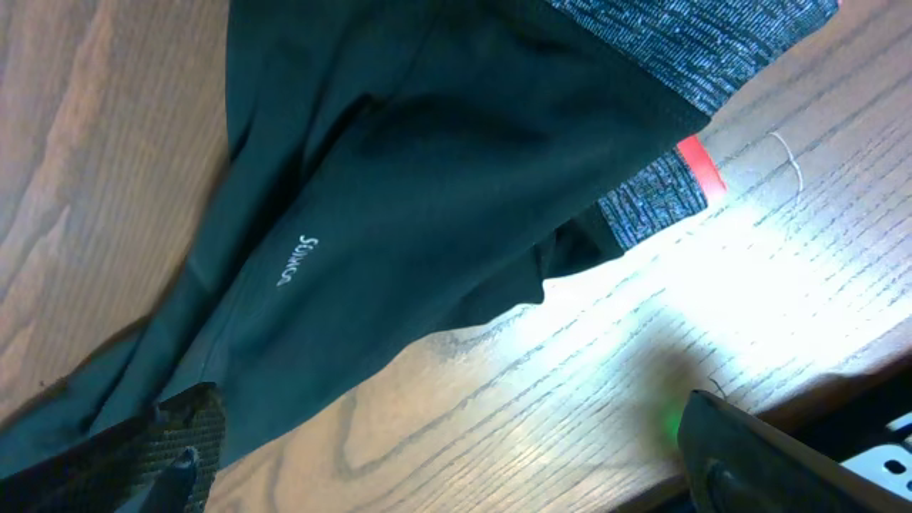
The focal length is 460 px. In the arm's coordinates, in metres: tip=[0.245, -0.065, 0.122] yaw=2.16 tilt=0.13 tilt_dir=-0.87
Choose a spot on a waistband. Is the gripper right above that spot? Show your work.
Waistband: at (670, 193)
Going straight down, the gripper lands at: (483, 240)
Error right in the picture ≈ 0.070 m
Error up in the picture ≈ 0.018 m
Picture right, in the arm's axes = (cos(yaw), sin(yaw)) = (cos(2.16), sin(2.16)) = (-0.556, 0.831)
Picture up, in the arm's axes = (-sin(yaw), cos(yaw)) = (-0.831, -0.556)
Move = error right × picture right + error up × picture up = 0.070 × (-0.556, 0.831) + 0.018 × (-0.831, -0.556) = (-0.054, 0.048) m
Goal = tip + move = (0.245, -0.065) + (-0.054, 0.048) = (0.191, -0.017) m
Distance to move = √((-0.054)² + 0.048²) = 0.072 m
Lined up (within 0.02 m)? 0.072 ≥ 0.02, so no
